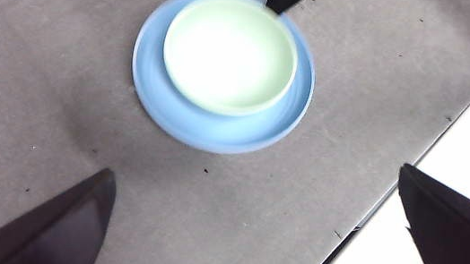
**Question:** Distance the end effector must still advance to come level with the plate at x=176, y=111 in centimeters?
**Answer:** About 30.1 cm.

**Question:** What is the distance between the camera and the bowl at x=230, y=53 in centimeters?
**Answer:** About 46.5 cm.

**Question:** Which way, and how far, should the hand shift sideways to be centered on the plate at x=176, y=111 in centimeters?
**Answer:** Left by 9.2 cm.

**Question:** left or right of the jaws: the bowl at x=230, y=53
**Answer:** Left.

